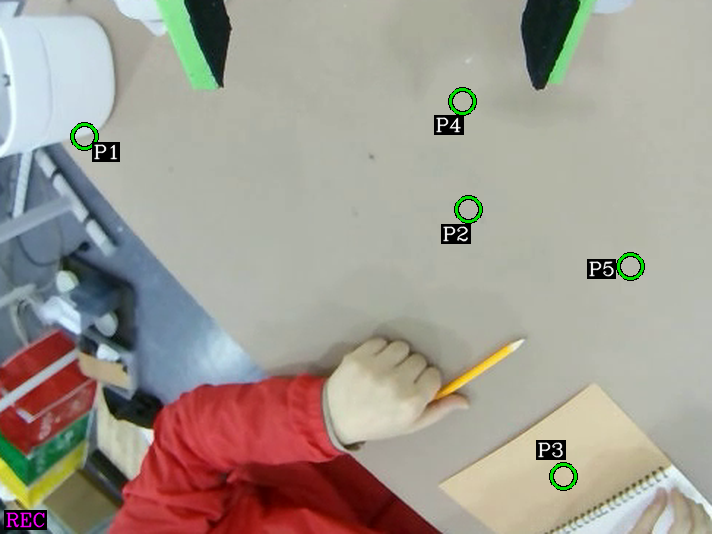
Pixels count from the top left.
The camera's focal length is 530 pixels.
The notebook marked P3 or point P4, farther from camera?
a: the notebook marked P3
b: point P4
a: the notebook marked P3
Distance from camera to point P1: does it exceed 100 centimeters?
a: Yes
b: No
b: No
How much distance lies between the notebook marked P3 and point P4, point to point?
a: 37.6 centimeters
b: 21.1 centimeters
a: 37.6 centimeters
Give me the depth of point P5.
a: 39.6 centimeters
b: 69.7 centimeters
a: 39.6 centimeters
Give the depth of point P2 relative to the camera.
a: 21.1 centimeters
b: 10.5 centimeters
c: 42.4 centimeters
c: 42.4 centimeters
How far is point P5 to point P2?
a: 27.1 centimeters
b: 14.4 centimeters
b: 14.4 centimeters
